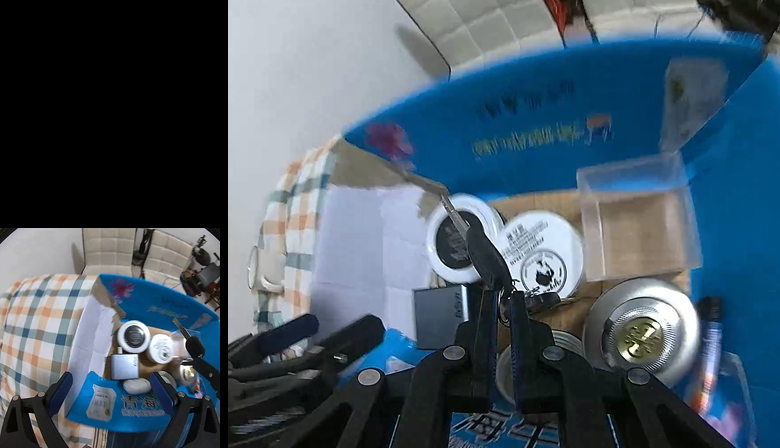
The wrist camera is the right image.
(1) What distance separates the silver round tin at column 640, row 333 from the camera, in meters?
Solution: Roughly 0.121 m.
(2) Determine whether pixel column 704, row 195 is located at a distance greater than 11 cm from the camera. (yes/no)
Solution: Yes.
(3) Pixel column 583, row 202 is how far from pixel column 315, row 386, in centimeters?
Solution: roughly 20.5 cm
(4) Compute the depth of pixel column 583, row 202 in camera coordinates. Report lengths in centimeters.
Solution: Somewhere near 20.4 cm.
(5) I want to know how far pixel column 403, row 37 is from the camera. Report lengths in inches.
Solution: About 31.6 in.
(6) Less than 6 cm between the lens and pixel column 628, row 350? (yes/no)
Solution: No.
